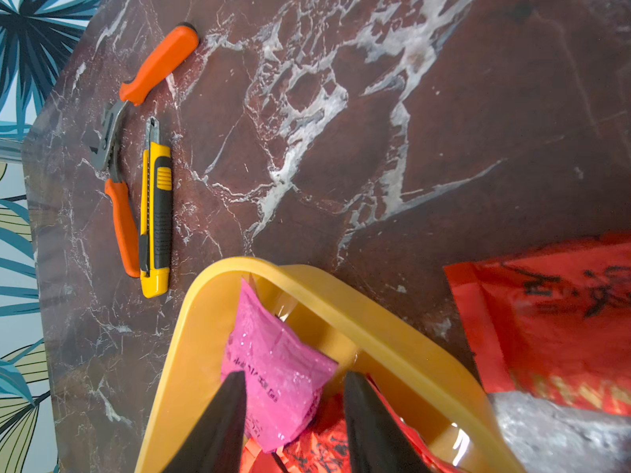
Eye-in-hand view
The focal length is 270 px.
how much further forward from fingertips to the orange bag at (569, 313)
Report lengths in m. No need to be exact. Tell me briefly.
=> Around 0.01 metres forward.
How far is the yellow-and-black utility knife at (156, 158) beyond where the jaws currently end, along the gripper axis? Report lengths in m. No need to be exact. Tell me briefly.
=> Close to 0.18 metres.
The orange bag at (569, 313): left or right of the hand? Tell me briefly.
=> Should be right.
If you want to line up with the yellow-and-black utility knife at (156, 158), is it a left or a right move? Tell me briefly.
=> Left, judging by the image.
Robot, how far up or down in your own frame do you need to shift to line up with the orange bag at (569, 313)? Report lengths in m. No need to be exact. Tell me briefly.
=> Just 0.02 metres up.
